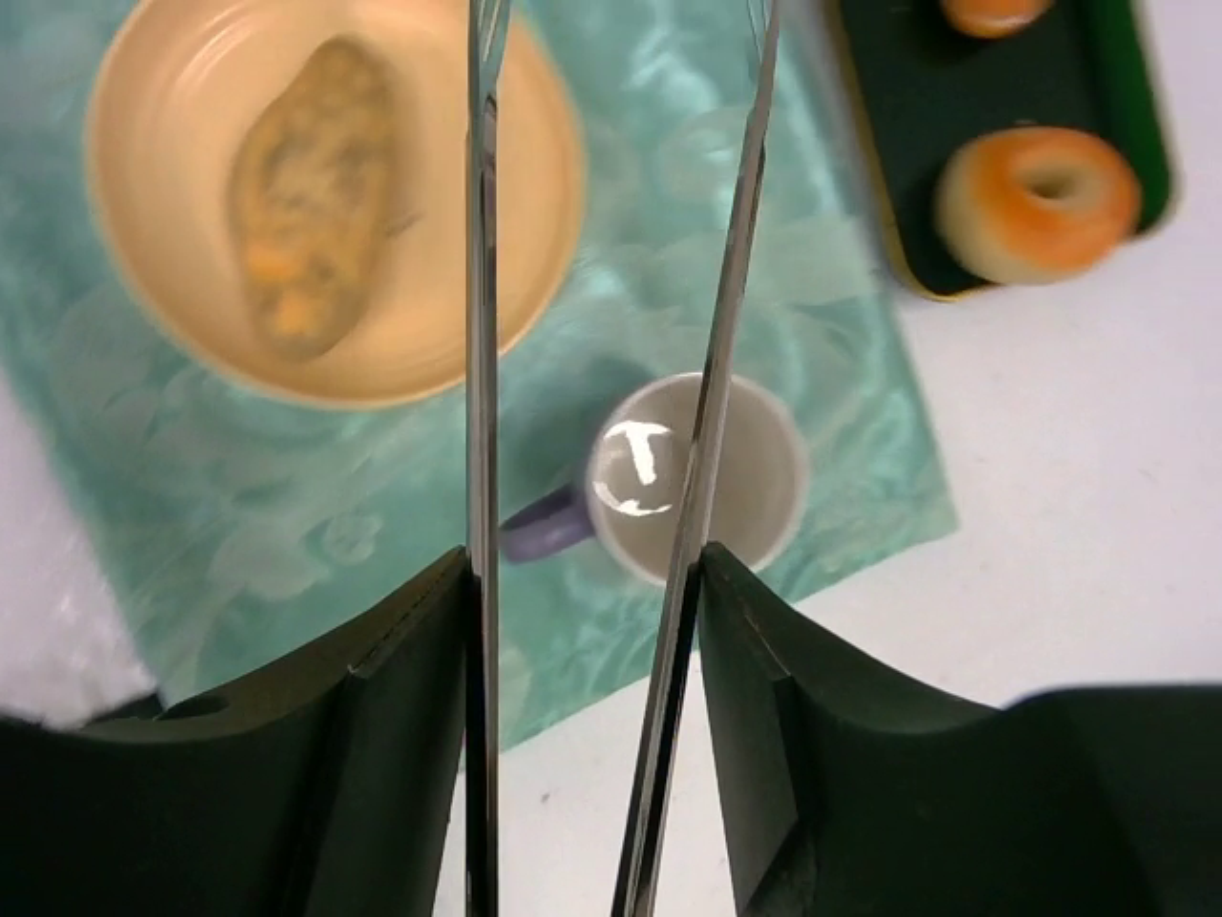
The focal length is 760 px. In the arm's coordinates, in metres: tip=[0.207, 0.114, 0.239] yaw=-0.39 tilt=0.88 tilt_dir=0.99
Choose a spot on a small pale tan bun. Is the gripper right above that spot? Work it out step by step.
Small pale tan bun: at (1037, 201)
Where the gripper would land: (502, 499)
Error right in the image: about 0.248 m
Error up in the image: about 0.139 m
Image right, in the arm's axes = (cos(yaw), sin(yaw)) = (cos(-0.39), sin(-0.39)) = (0.925, -0.380)
Image up, in the arm's axes = (-sin(yaw), cos(yaw)) = (0.380, 0.925)
Move = error right * image right + error up * image up = 0.248 * (0.925, -0.380) + 0.139 * (0.380, 0.925) = (0.282, 0.034) m
Goal = tip + move = (0.207, 0.114) + (0.282, 0.034) = (0.489, 0.148) m
Distance to move = sqrt(0.282^2 + 0.034^2) = 0.284 m
Lined up (within 0.02 m)? 0.284 >= 0.02, so no
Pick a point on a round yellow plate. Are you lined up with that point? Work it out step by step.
Round yellow plate: at (193, 67)
Where the gripper would land: (502, 499)
Error right in the image: about -0.126 m
Error up in the image: about 0.184 m
Image right, in the arm's axes = (cos(yaw), sin(yaw)) = (cos(-0.39), sin(-0.39)) = (0.925, -0.380)
Image up, in the arm's axes = (-sin(yaw), cos(yaw)) = (0.380, 0.925)
Move = error right * image right + error up * image up = -0.126 * (0.925, -0.380) + 0.184 * (0.380, 0.925) = (-0.047, 0.218) m
Goal = tip + move = (0.207, 0.114) + (-0.047, 0.218) = (0.160, 0.332) m
Distance to move = sqrt((-0.047)^2 + 0.218^2) = 0.223 m
Lined up (within 0.02 m)? 0.223 >= 0.02, so no
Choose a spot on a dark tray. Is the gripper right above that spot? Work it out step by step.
Dark tray: at (930, 86)
Where the gripper would land: (502, 499)
Error right in the image: about 0.224 m
Error up in the image: about 0.212 m
Image right, in the arm's axes = (cos(yaw), sin(yaw)) = (cos(-0.39), sin(-0.39)) = (0.925, -0.380)
Image up, in the arm's axes = (-sin(yaw), cos(yaw)) = (0.380, 0.925)
Move = error right * image right + error up * image up = 0.224 * (0.925, -0.380) + 0.212 * (0.380, 0.925) = (0.288, 0.111) m
Goal = tip + move = (0.207, 0.114) + (0.288, 0.111) = (0.495, 0.225) m
Distance to move = sqrt(0.288^2 + 0.111^2) = 0.309 m
Lined up (within 0.02 m)? 0.309 >= 0.02, so no
